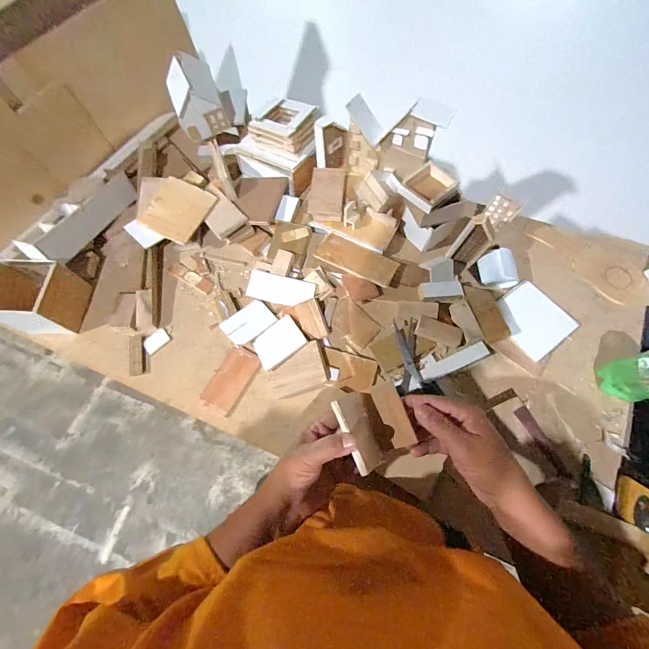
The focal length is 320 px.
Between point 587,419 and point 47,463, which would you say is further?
point 47,463

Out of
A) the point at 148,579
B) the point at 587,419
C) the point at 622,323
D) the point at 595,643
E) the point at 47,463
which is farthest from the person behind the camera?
the point at 47,463

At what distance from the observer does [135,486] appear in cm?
121.6

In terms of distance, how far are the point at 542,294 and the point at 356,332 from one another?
0.307m

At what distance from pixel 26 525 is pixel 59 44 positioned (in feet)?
5.164

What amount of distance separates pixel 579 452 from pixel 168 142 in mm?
894

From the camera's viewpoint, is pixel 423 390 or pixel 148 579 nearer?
pixel 148 579

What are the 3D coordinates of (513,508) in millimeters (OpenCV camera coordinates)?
(165, 160, 280)

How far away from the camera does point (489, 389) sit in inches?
18.61

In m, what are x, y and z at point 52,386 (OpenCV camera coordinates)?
(-1.140, 0.260, 1.344)

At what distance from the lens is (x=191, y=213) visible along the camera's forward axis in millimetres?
556

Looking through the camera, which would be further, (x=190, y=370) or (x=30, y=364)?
(x=30, y=364)

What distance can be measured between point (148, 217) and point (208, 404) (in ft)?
1.092

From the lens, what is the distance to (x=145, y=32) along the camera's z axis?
0.585 metres

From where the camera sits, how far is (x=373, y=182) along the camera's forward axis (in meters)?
0.521

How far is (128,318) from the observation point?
0.521 metres

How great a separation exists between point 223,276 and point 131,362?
19.9cm

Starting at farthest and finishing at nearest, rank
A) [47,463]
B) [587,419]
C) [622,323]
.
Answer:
[47,463], [622,323], [587,419]

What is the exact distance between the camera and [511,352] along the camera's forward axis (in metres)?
0.484

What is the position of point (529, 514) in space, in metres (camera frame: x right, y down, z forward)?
(0.177, 0.164, 0.276)

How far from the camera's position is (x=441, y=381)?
0.476m

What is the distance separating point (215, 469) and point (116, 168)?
1065mm

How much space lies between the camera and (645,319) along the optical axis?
0.507 metres
